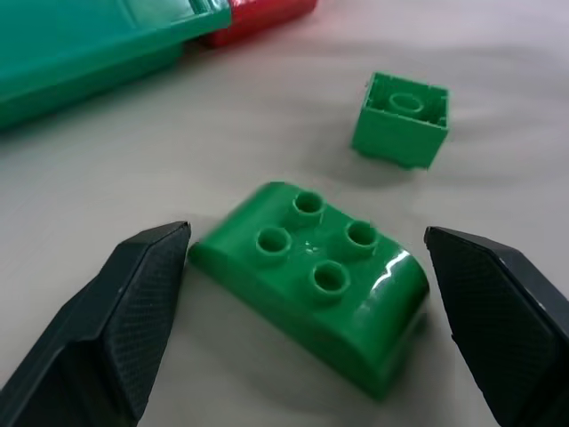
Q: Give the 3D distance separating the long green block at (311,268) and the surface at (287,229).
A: Straight-line distance, the long green block at (311,268) to the surface at (287,229): 13 mm.
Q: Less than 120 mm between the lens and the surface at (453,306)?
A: yep
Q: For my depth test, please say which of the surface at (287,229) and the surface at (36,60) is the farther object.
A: Checking the surface at (287,229) against the surface at (36,60), the farther from the camera turns out to be the surface at (36,60).
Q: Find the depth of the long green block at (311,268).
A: Along the camera's viewing axis, the long green block at (311,268) is 89 mm out.
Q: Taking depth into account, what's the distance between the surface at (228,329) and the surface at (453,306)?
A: The segment joining the surface at (228,329) and the surface at (453,306) has a length of 59 mm.
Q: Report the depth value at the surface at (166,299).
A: In camera coordinates, the surface at (166,299) has a depth of 85 mm.
